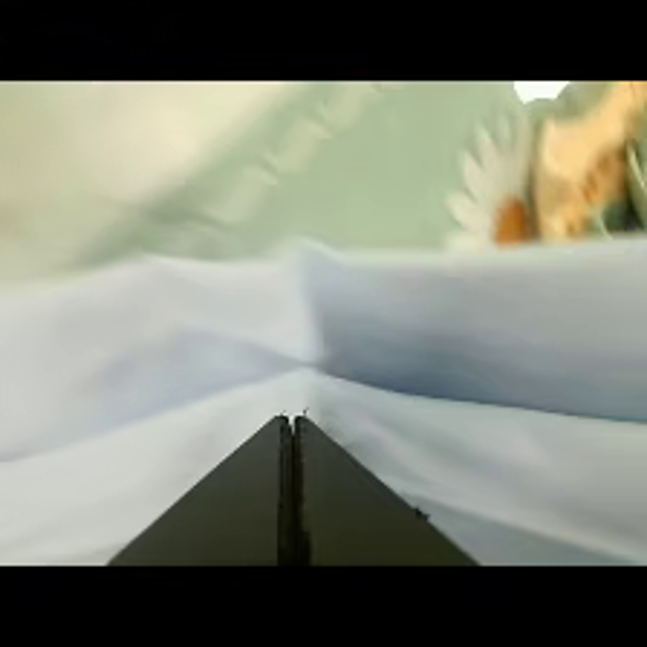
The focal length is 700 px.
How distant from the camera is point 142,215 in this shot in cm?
22.5

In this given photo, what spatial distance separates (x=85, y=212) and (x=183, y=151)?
0.04 m

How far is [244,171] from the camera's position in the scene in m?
0.25

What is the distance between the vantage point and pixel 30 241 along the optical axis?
20.2 centimetres

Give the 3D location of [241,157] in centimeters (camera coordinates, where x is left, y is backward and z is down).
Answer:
(2.2, -25.0, -6.4)

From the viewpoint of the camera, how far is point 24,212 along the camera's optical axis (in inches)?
7.84

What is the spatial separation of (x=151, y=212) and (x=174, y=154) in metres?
0.02

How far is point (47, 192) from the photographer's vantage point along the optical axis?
20.3cm

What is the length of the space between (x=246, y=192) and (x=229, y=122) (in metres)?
0.03

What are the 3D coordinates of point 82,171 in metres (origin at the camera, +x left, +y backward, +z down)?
(0.066, -0.209, -0.049)

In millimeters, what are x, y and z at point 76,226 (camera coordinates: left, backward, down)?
(68, -211, -33)

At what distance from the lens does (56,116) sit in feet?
0.67

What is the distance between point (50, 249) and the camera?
0.21 metres

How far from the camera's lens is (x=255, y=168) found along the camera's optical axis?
10.04 inches

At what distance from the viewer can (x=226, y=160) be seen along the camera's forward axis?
0.25 m

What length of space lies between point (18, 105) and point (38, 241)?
0.04 meters

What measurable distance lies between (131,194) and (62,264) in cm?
3.2
